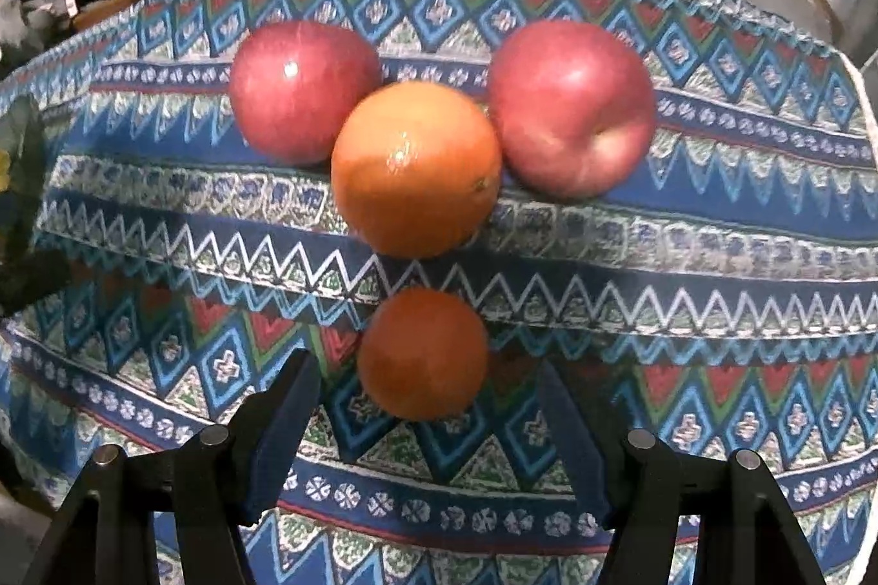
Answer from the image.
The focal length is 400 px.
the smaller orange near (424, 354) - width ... 44 millimetres
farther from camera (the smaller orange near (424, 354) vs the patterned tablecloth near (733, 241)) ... the patterned tablecloth
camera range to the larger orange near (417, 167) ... 123 millimetres
